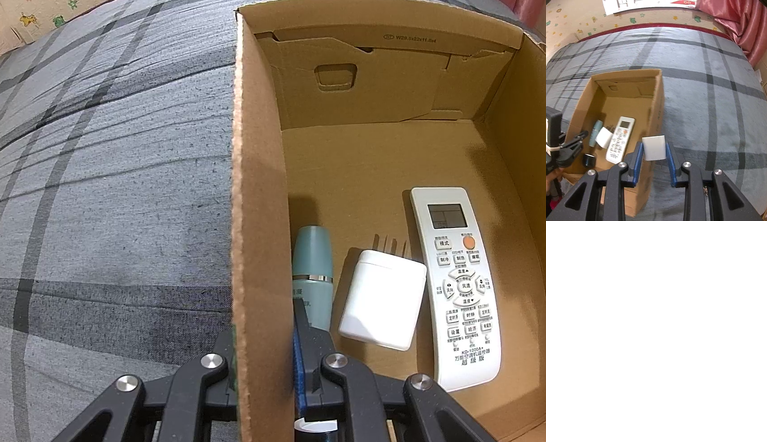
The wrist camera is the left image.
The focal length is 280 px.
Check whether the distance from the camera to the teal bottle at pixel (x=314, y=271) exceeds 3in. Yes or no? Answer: Yes
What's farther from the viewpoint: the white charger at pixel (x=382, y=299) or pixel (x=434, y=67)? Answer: pixel (x=434, y=67)
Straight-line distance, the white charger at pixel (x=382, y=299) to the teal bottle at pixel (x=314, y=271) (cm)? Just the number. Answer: 4.1
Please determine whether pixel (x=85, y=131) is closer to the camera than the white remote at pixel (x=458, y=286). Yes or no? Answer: No
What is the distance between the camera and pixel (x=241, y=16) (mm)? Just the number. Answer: 128
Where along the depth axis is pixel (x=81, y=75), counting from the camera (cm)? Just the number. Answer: 34.5
